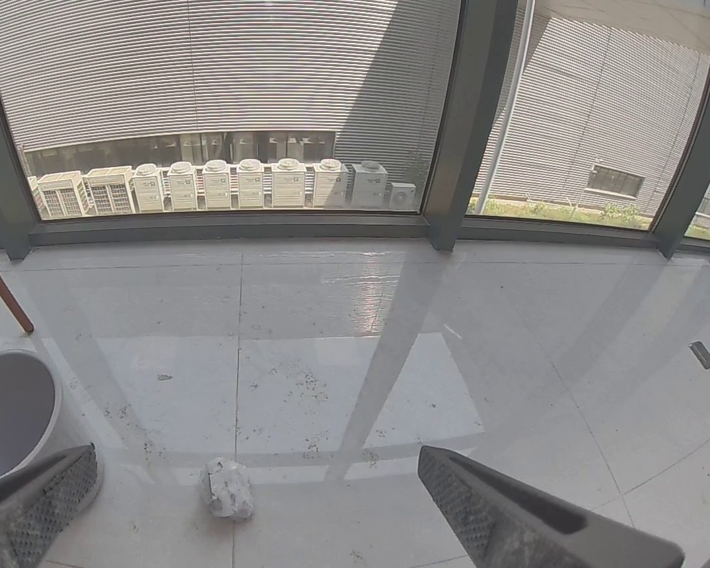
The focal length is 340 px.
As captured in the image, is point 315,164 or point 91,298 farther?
point 315,164

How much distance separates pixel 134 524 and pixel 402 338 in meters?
0.67

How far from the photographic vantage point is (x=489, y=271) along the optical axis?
1088 millimetres

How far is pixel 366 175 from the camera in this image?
1.09 m

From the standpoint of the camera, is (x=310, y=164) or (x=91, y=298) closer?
(x=91, y=298)

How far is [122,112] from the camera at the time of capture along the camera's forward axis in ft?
2.48

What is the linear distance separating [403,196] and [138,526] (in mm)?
1150

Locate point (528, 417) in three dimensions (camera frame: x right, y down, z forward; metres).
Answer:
(0.388, 0.280, 0.704)

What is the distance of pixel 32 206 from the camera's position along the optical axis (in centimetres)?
80.3

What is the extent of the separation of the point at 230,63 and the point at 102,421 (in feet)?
3.05

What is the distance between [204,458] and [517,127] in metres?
1.29

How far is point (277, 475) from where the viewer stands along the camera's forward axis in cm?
52.5

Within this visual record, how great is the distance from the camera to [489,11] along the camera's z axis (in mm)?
747

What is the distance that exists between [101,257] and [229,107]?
0.60 m

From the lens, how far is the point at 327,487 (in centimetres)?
53.0

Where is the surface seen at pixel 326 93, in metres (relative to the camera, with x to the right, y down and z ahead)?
(-0.059, -0.539, 0.900)

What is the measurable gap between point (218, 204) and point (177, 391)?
64.3 cm

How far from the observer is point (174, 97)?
78.2cm

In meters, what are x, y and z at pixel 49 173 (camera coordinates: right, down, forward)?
(-0.951, -0.373, 0.771)

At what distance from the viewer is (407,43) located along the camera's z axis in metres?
0.87
